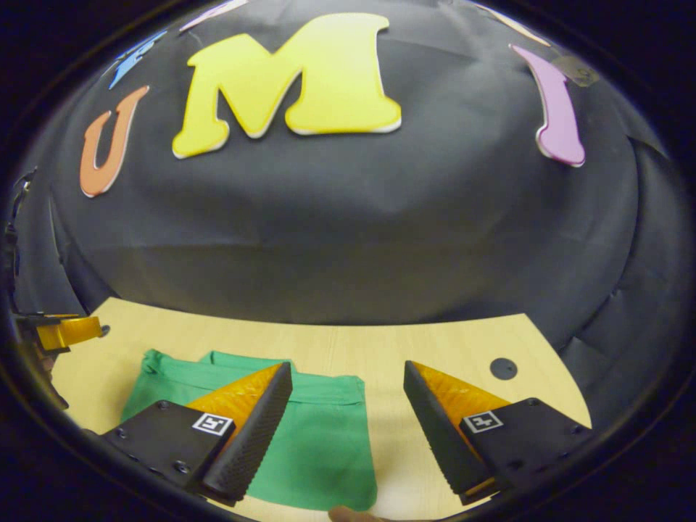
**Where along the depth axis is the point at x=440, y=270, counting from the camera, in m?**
Around 0.354 m

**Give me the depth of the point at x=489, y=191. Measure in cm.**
Around 28.4 cm

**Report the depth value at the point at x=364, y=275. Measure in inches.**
Around 14.1 in

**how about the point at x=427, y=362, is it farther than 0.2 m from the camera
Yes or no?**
Yes

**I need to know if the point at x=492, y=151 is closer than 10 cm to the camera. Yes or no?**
No

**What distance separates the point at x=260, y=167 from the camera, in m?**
Around 0.278 m

